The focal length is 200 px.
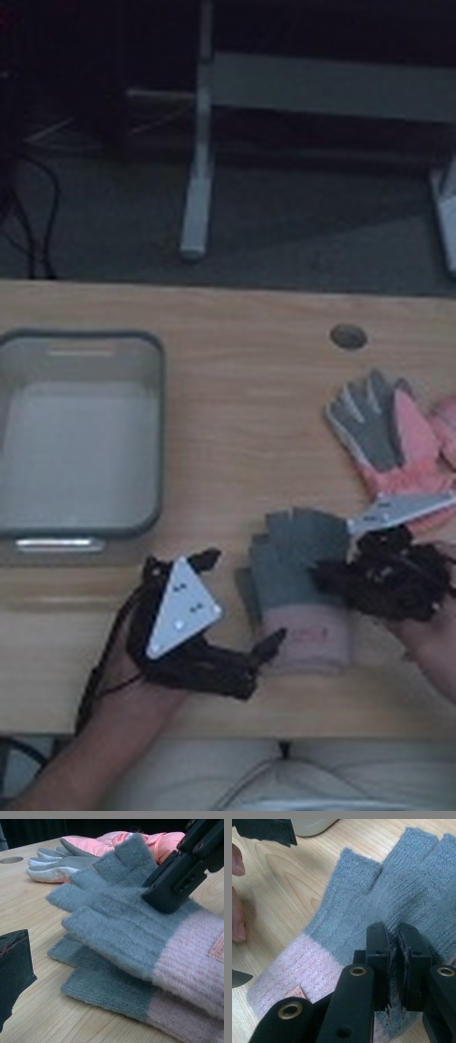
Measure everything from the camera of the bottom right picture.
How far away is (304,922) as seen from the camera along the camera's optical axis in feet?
0.629

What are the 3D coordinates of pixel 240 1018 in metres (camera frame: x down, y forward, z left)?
(0.069, 0.171, 0.081)

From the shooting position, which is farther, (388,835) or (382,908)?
(388,835)

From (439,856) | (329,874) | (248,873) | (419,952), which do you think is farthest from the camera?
(248,873)

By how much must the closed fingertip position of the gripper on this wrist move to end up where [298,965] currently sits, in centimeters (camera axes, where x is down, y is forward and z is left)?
(1.4, 1.1, 4.9)

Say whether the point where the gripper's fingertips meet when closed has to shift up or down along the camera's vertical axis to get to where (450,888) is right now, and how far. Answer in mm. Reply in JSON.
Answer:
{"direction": "up", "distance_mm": 26}

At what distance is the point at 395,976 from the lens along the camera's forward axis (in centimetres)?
9.0

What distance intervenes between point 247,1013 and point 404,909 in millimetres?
149

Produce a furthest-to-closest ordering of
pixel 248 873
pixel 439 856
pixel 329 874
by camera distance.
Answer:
pixel 248 873
pixel 329 874
pixel 439 856

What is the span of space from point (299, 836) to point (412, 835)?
0.165 m

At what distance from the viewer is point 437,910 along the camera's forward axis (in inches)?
3.57

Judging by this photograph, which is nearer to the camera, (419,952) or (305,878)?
(419,952)

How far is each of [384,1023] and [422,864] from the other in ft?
0.265

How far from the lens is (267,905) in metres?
0.211

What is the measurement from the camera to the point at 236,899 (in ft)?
0.651

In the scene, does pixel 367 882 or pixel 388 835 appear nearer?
pixel 367 882

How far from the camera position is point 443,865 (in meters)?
0.094

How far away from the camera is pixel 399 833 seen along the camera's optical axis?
0.204 metres

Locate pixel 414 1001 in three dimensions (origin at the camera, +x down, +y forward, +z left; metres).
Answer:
(0.026, 0.073, -0.027)

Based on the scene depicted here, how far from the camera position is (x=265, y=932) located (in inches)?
7.80

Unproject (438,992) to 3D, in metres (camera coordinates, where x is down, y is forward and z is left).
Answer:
(0.018, 0.058, -0.028)

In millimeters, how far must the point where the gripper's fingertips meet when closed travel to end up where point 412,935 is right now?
28

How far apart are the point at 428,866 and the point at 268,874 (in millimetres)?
180

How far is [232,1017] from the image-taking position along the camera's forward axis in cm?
17.3

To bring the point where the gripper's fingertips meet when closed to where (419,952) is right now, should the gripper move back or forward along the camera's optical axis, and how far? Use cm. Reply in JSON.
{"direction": "back", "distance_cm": 3.9}
